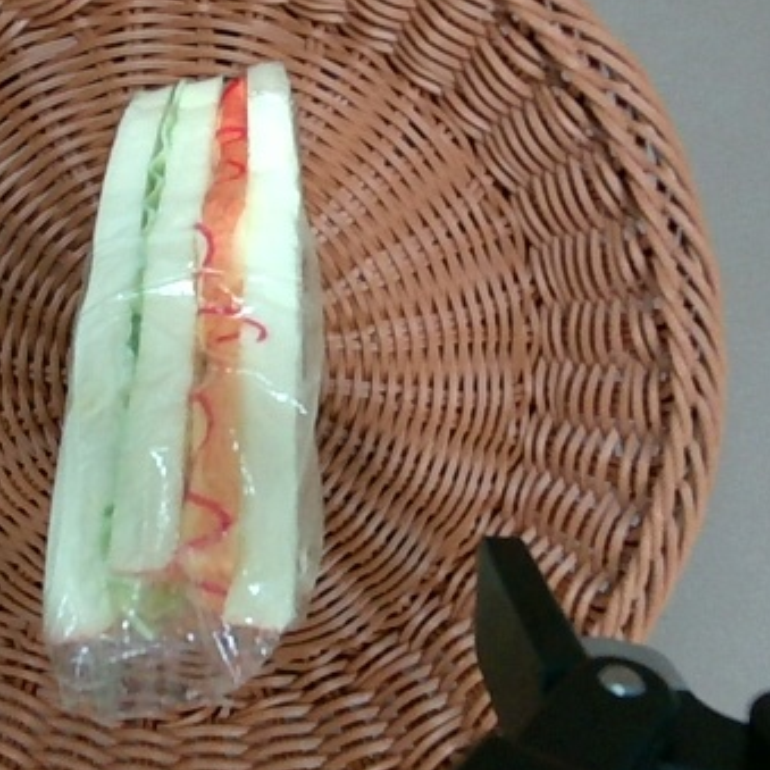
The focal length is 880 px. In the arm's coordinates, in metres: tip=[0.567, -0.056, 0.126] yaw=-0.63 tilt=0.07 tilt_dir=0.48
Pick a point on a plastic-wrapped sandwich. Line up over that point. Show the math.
Plastic-wrapped sandwich: at (191, 434)
Spot straight below the gripper: (224, 548)
Gap right in the picture ≈ -0.006 m
Gap up in the picture ≈ 0.019 m
Picture right, in the arm's axes = (cos(yaw), sin(yaw)) = (cos(-0.63), sin(-0.63)) = (0.808, -0.589)
Picture up, in the arm's axes = (-sin(yaw), cos(yaw)) = (0.589, 0.808)
Move = gap right · picture right + gap up · picture up = -0.006 · (0.808, -0.589) + 0.019 · (0.589, 0.808) = (0.006, 0.019) m
New position = tip + move = (0.567, -0.056) + (0.006, 0.019) = (0.573, -0.037) m
Distance to move = √(0.006² + 0.019²) = 0.01992 m
Lined up to begin with (within 0.02 m)? 0.01992 < 0.02, so yes
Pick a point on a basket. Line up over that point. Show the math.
Basket: at (512, 230)
Spot straight below the gripper: (224, 548)
Gap right in the picture ≈ 0.085 m
Gap up in the picture ≈ 0.051 m
Picture right, in the arm's axes = (cos(yaw), sin(yaw)) = (cos(-0.63), sin(-0.63)) = (0.808, -0.589)
Picture up, in the arm's axes = (-sin(yaw), cos(yaw)) = (0.589, 0.808)
Move = gap right · picture right + gap up · picture up = 0.085 · (0.808, -0.589) + 0.051 · (0.589, 0.808) = (0.099, -0.009) m
New position = tip + move = (0.567, -0.056) + (0.099, -0.009) = (0.666, -0.065) m
Distance to move = √(0.099² + (-0.009)²) = 0.099 m
Lined up to begin with (within 0.02 m)? 0.099 ≥ 0.02, so no
